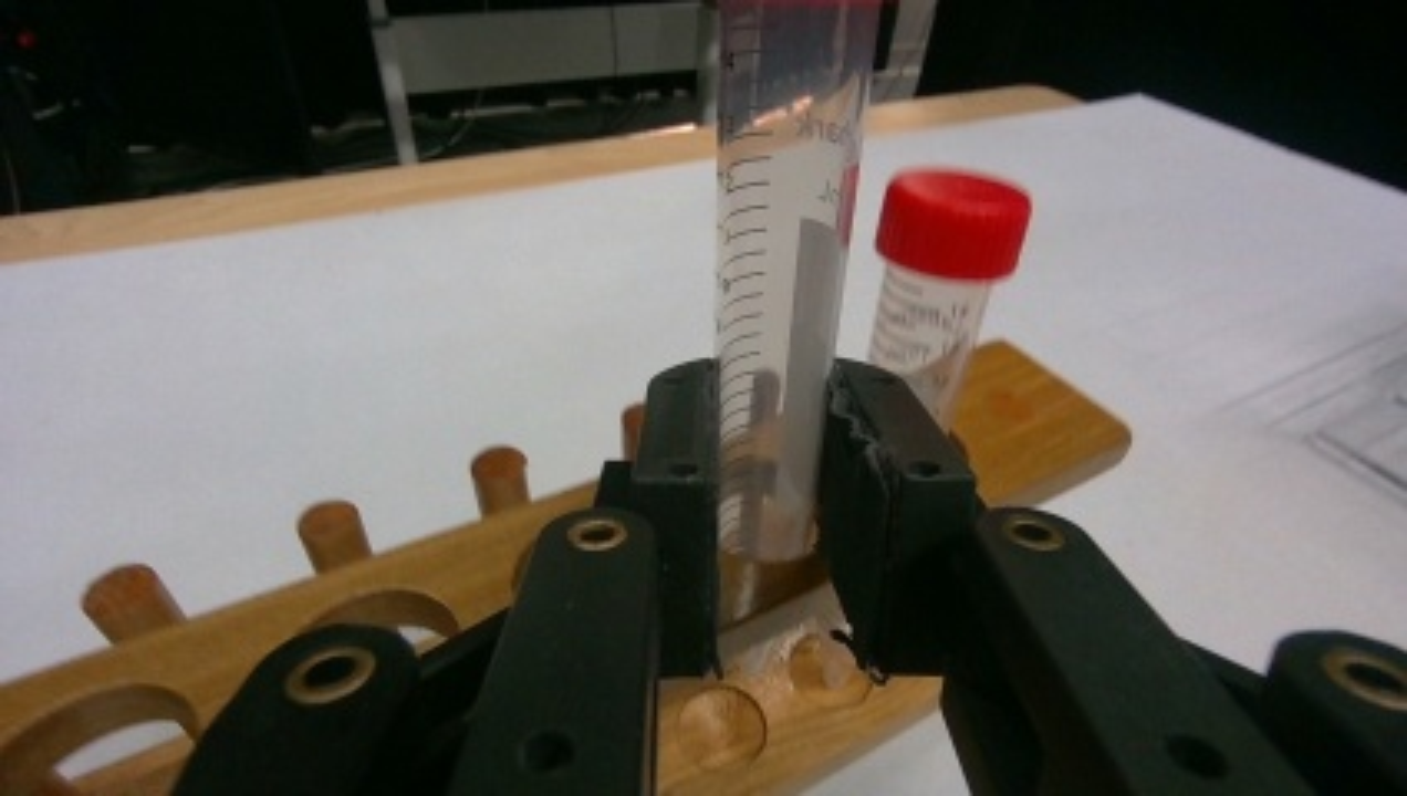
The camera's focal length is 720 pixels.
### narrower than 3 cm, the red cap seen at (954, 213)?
Yes.

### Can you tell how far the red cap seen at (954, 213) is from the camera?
9.8 cm.

